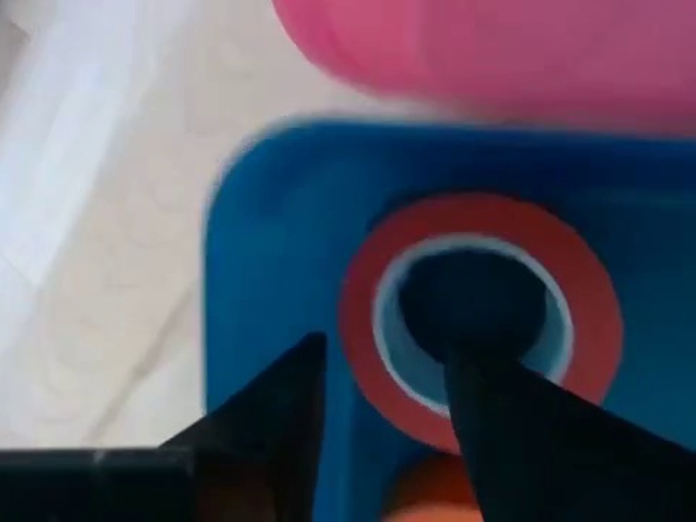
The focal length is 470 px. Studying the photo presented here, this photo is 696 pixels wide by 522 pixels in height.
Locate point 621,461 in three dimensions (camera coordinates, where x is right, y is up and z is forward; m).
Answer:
(0.030, -0.022, 0.051)

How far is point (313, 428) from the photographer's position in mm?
85

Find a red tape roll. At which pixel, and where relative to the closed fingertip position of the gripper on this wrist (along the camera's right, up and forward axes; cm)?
[596,313], offset (4.4, 0.9, -1.0)

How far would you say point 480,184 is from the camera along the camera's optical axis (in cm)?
12.0

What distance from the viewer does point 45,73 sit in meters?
0.150

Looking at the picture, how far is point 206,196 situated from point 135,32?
0.053 m

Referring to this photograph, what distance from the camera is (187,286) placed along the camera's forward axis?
153 mm

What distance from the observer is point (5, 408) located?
190 millimetres

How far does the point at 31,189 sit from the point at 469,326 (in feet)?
0.506

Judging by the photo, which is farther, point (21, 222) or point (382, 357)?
point (21, 222)

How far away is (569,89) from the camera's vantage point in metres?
0.110

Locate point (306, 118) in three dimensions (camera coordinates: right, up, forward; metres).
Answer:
(-0.012, 0.039, 0.130)

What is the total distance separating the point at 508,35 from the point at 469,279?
5.9 cm

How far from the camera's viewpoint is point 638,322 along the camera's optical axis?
0.117m

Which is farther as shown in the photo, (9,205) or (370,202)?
(9,205)

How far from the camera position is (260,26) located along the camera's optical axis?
128 mm

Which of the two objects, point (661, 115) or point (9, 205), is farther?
point (9, 205)

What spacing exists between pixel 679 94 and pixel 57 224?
0.186 m
